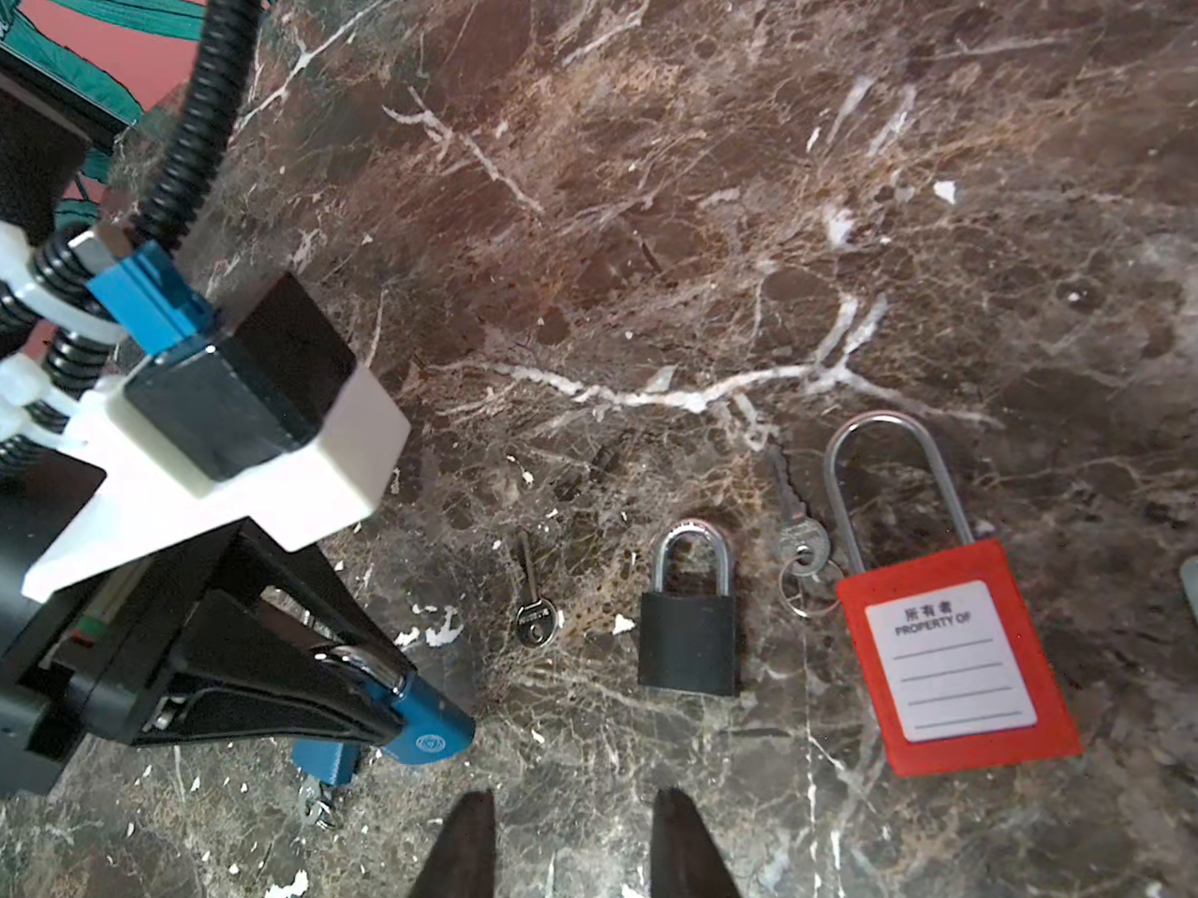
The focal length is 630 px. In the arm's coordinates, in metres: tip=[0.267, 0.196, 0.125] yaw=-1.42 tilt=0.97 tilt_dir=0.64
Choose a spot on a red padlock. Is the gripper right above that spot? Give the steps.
Red padlock: pixel (969, 706)
Spot straight below the gripper: (781, 765)
Gap right in the image ~ 0.051 m
Gap up in the image ~ 0.015 m
Image right, in the arm's axes = (cos(yaw), sin(yaw)) = (cos(-1.42), sin(-1.42)) = (0.150, -0.989)
Image up, in the arm's axes = (-sin(yaw), cos(yaw)) = (0.989, 0.150)
Move = gap right * image right + gap up * image up = 0.051 * (0.150, -0.989) + 0.015 * (0.989, 0.150) = (0.022, -0.048) m
Goal = tip + move = (0.267, 0.196) + (0.022, -0.048) = (0.289, 0.148) m
Distance to move = sqrt(0.022**2 + (-0.048)**2) = 0.053 m
Lined up (within 0.02 m)? 0.053 >= 0.02, so no
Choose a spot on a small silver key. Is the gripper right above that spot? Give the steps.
Small silver key: pixel (539, 620)
Spot straight below the gripper: (781, 765)
Gap right in the image ~ -0.085 m
Gap up in the image ~ 0.044 m
Image right, in the arm's axes = (cos(yaw), sin(yaw)) = (cos(-1.42), sin(-1.42)) = (0.150, -0.989)
Image up, in the arm's axes = (-sin(yaw), cos(yaw)) = (0.989, 0.150)
Move = gap right * image right + gap up * image up = -0.085 * (0.150, -0.989) + 0.044 * (0.989, 0.150) = (0.031, 0.091) m
Goal = tip + move = (0.267, 0.196) + (0.031, 0.091) = (0.298, 0.287) m
Distance to move = sqrt(0.031**2 + 0.091**2) = 0.096 m
Lined up (within 0.02 m)? 0.096 >= 0.02, so no
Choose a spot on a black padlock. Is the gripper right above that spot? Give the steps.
Black padlock: pixel (682, 640)
Spot straight below the gripper: (781, 765)
Gap right in the image ~ -0.022 m
Gap up in the image ~ 0.034 m
Image right, in the arm's axes = (cos(yaw), sin(yaw)) = (cos(-1.42), sin(-1.42)) = (0.150, -0.989)
Image up, in the arm's axes = (-sin(yaw), cos(yaw)) = (0.989, 0.150)
Move = gap right * image right + gap up * image up = -0.022 * (0.150, -0.989) + 0.034 * (0.989, 0.150) = (0.030, 0.027) m
Goal = tip + move = (0.267, 0.196) + (0.030, 0.027) = (0.297, 0.223) m
Distance to move = sqrt(0.030**2 + 0.027**2) = 0.040 m
Lined up (within 0.02 m)? 0.040 >= 0.02, so no
